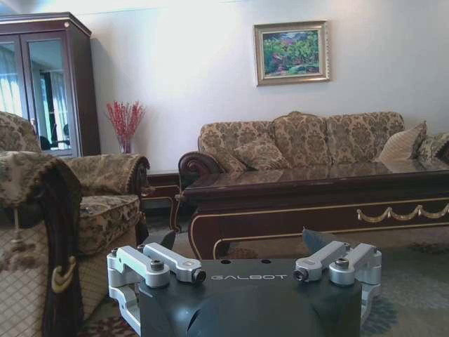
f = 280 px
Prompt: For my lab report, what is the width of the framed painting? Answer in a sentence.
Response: The framed painting measures 0.81 meters across.

